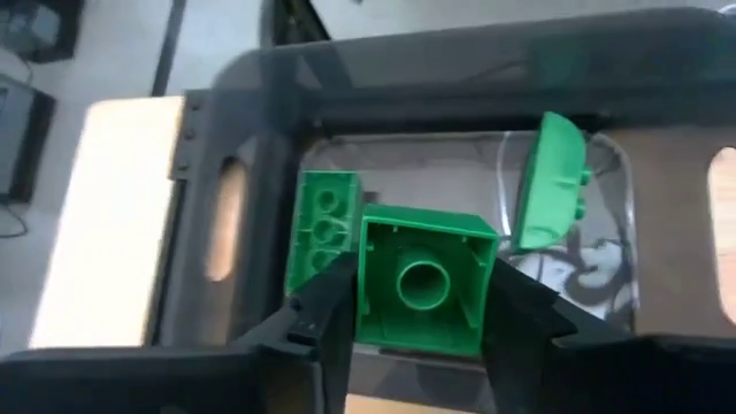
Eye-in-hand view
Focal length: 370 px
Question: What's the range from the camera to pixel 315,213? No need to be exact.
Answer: Around 20 centimeters.

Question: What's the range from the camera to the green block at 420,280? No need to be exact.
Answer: Around 10 centimeters.

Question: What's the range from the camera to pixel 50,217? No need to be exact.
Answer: Around 140 centimeters.

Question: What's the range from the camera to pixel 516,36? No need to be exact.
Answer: Around 13 centimeters.

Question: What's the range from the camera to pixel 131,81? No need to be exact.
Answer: Around 142 centimeters.

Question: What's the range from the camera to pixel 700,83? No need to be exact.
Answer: Around 13 centimeters.

